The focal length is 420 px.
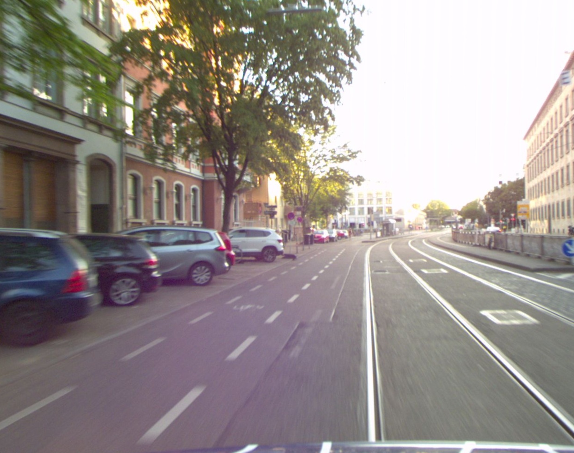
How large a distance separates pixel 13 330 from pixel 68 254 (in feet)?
4.10

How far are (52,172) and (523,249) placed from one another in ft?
61.9

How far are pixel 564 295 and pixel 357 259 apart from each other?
12.9 m

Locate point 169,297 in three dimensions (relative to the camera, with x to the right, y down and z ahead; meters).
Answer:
(-2.82, 1.77, 10.78)

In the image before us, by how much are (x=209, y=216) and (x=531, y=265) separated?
19452 millimetres

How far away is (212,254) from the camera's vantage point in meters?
12.1

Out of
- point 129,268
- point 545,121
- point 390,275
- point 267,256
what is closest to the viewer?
point 129,268

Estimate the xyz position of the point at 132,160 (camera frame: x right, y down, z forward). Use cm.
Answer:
(-679, -295, 1987)

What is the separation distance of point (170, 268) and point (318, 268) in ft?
25.5

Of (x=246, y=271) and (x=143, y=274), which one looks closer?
(x=143, y=274)

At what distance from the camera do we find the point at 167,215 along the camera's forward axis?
2313cm

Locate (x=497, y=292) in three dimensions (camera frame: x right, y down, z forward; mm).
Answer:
(5179, 1608, 9831)

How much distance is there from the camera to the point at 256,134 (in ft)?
46.4

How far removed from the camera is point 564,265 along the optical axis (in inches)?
560

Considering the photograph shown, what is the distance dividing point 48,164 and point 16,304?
11.0 m

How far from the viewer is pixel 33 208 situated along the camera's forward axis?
47.9 feet

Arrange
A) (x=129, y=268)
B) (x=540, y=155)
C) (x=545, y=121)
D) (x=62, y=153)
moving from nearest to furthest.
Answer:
(x=129, y=268) < (x=62, y=153) < (x=545, y=121) < (x=540, y=155)

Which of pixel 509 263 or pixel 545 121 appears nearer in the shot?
pixel 509 263

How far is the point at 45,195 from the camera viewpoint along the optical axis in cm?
1524

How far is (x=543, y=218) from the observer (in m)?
71.1

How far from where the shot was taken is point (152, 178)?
21.8 meters

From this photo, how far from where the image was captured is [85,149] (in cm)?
1685

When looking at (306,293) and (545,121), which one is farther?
(545,121)
